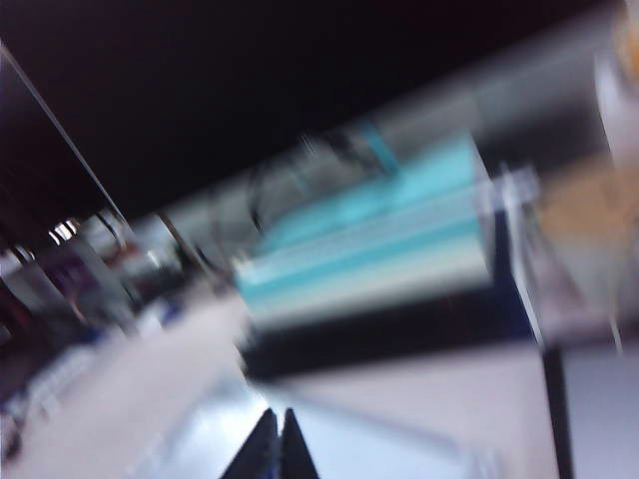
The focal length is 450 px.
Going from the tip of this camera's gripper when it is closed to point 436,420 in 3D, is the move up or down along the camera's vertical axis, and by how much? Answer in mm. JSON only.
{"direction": "down", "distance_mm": 97}

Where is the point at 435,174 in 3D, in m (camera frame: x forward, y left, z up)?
(0.476, -0.116, 0.067)

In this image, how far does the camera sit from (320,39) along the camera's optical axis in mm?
373

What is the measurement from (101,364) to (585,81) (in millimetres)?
768

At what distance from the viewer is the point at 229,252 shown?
0.751 metres

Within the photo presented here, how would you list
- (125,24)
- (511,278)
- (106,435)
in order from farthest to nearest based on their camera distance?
(106,435) > (125,24) > (511,278)

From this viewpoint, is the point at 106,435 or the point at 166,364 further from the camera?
the point at 166,364

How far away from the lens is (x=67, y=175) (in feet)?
2.962

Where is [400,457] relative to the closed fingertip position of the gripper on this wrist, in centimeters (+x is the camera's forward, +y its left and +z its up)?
(22.7, -6.2, -11.8)

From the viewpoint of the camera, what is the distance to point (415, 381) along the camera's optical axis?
37.8 cm

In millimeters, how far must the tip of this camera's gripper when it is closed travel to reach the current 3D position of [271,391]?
381

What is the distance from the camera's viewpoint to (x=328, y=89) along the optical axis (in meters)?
0.395

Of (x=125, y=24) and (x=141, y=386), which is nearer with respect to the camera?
(x=125, y=24)

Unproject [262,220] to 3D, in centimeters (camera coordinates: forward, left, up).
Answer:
(67.9, 9.5, 2.7)

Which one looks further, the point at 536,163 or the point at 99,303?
the point at 99,303

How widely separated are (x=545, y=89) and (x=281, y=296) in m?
0.368

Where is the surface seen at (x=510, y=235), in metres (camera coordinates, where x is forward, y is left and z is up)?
(0.406, -0.165, 0.003)

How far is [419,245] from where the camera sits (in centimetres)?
39.2

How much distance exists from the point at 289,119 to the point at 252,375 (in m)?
0.263

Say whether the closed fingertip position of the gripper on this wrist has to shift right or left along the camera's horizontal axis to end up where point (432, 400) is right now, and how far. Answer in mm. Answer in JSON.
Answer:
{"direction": "right", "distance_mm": 92}

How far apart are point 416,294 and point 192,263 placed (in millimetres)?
571

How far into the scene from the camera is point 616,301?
324 millimetres

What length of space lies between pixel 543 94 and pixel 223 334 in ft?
1.616

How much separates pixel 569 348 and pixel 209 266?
0.605 meters

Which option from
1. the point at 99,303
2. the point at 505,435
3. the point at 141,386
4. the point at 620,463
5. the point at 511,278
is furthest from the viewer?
the point at 99,303

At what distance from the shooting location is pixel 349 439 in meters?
0.357

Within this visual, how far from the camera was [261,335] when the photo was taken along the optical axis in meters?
0.468
